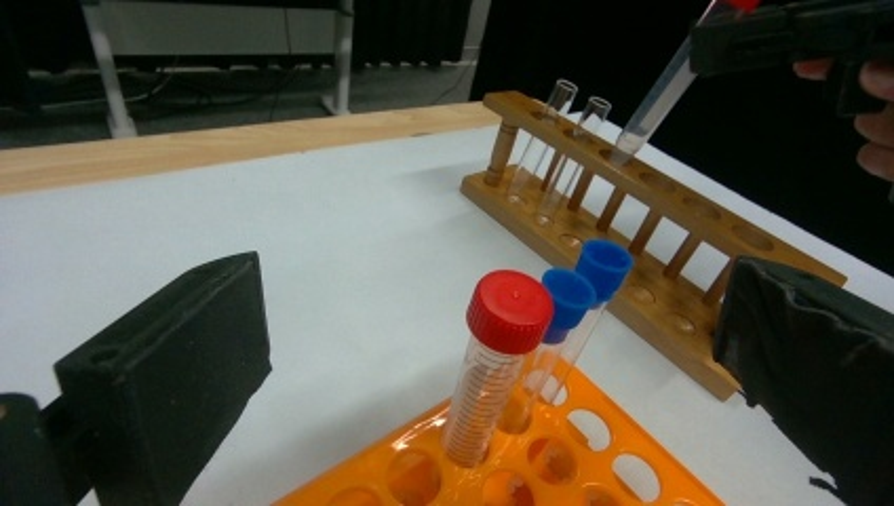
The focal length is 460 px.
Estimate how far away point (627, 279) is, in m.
0.311
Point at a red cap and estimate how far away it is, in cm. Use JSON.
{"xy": [511, 306], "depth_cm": 11.3}
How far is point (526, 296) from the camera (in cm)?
11.7
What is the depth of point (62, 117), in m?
1.485
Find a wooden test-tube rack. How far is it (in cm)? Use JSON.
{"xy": [663, 306], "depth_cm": 29.6}
